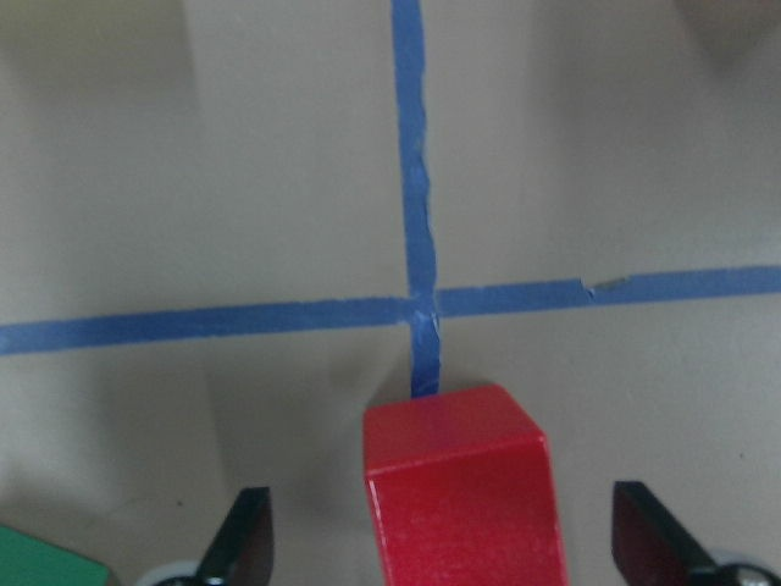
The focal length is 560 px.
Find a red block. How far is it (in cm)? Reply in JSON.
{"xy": [459, 481], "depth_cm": 15.9}
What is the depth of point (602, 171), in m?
0.198
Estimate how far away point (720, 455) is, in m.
0.214
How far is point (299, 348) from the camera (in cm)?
20.0
